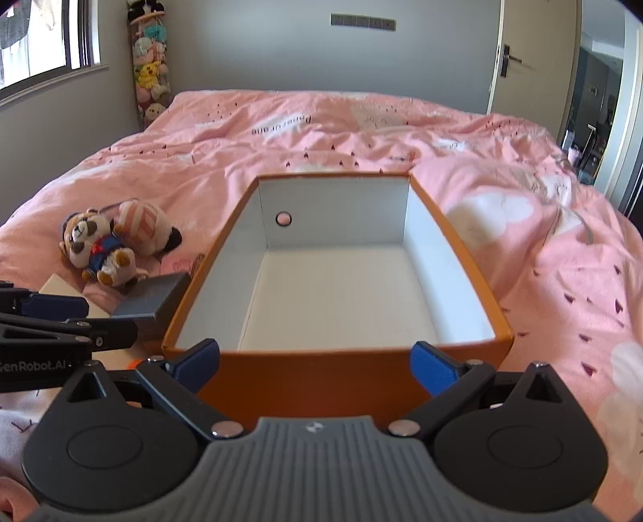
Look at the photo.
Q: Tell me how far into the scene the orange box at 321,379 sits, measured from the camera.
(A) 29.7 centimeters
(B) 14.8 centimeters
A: B
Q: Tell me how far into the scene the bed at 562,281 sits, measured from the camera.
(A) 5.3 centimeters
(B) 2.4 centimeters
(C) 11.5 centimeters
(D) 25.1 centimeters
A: D
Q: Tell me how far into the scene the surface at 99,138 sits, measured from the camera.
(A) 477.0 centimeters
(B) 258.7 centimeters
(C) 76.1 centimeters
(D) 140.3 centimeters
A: D
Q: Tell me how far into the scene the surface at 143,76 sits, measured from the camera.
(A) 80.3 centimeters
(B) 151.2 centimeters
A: B
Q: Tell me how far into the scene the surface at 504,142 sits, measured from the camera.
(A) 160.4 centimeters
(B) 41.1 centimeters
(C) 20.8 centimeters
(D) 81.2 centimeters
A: D
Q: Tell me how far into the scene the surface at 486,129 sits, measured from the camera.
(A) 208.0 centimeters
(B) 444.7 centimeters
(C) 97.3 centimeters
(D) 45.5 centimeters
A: C
